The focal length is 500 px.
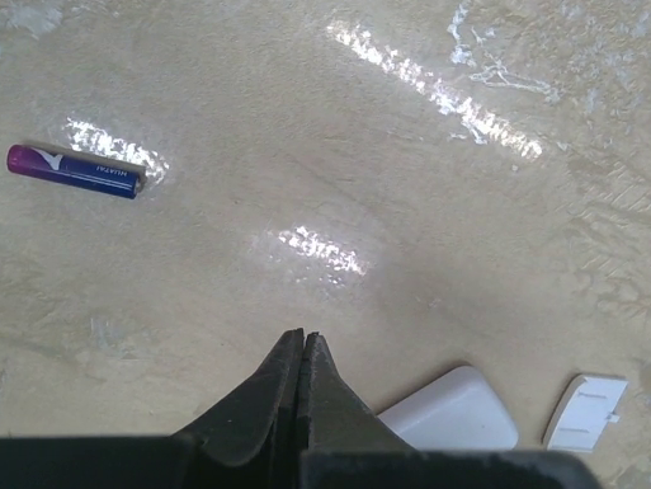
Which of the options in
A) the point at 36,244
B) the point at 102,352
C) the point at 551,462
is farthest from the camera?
the point at 102,352

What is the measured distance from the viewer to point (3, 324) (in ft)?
0.666

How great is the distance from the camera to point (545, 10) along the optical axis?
0.181 m

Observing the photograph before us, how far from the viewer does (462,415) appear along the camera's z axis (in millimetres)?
230

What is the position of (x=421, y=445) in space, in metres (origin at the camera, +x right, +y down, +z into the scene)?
(0.047, 0.097, 0.234)

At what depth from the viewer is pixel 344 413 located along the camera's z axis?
0.085 meters

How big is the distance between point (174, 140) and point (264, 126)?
33 mm

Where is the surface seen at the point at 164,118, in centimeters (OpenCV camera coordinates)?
(-5.8, -4.5, 18.0)

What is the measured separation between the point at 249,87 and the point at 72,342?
130 millimetres

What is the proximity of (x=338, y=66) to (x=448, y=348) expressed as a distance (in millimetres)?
136

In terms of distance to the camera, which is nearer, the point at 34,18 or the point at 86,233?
the point at 34,18

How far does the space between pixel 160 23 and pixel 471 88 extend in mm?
114

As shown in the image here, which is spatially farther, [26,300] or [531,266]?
[531,266]

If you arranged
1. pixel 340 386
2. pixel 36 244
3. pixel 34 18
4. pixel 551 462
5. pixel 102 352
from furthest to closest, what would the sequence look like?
pixel 102 352 → pixel 36 244 → pixel 34 18 → pixel 340 386 → pixel 551 462

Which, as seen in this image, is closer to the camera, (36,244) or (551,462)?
(551,462)

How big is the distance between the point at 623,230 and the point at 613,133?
0.150 feet

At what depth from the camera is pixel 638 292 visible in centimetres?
23.3

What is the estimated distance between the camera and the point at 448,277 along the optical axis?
0.218m

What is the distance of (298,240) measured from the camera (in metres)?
0.204

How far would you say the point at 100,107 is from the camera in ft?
0.579

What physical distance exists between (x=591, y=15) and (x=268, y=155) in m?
0.131

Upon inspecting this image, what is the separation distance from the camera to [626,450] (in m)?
0.274

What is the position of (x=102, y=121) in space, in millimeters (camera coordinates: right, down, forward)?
(-80, -44, 178)
